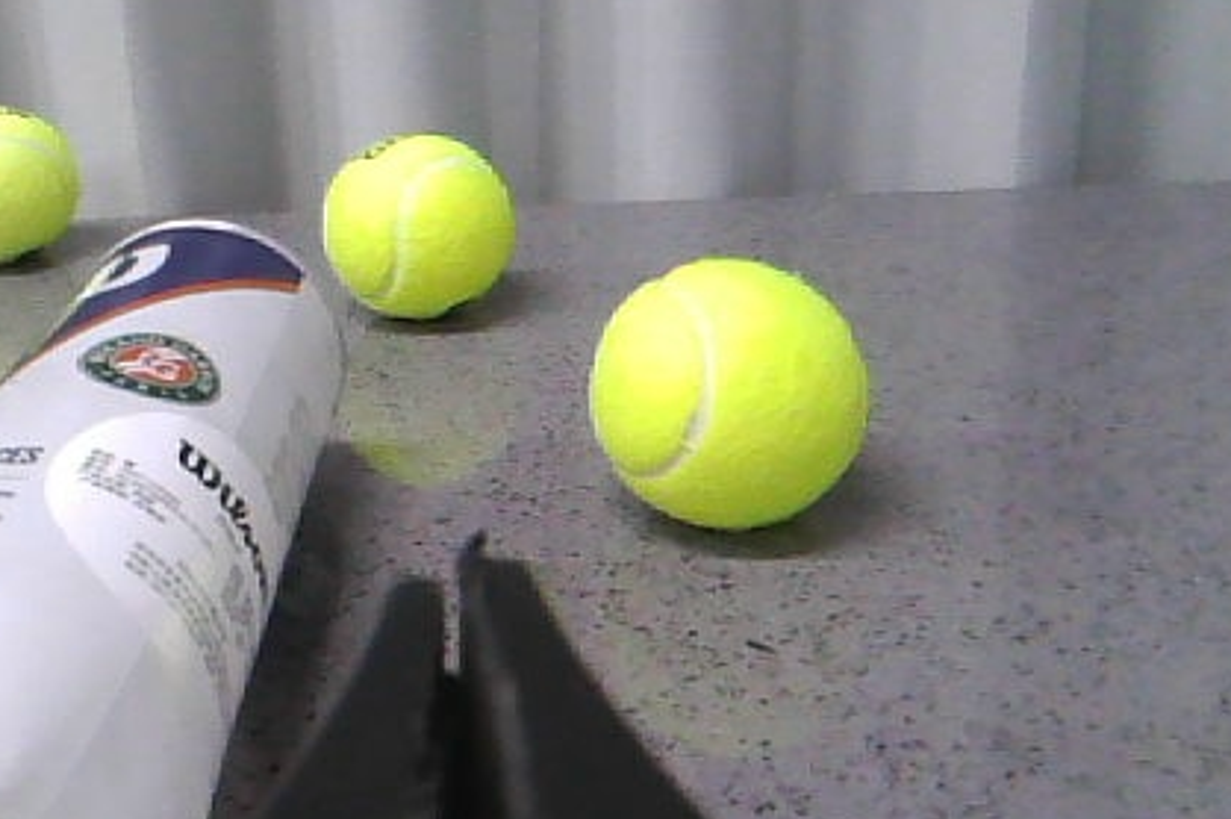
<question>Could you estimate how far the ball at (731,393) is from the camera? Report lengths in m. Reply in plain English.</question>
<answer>The range from the camera to the ball at (731,393) is 0.329 metres.</answer>
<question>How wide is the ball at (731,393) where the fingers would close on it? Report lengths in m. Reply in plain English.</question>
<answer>The breadth of the ball at (731,393) is about 0.065 metres.</answer>
